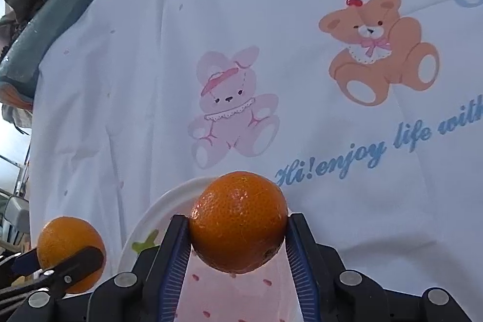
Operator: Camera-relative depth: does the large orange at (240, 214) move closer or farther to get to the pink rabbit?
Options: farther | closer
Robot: farther
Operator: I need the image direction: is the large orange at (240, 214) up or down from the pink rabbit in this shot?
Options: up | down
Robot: down
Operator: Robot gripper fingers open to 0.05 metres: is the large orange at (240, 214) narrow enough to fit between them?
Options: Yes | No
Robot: Yes
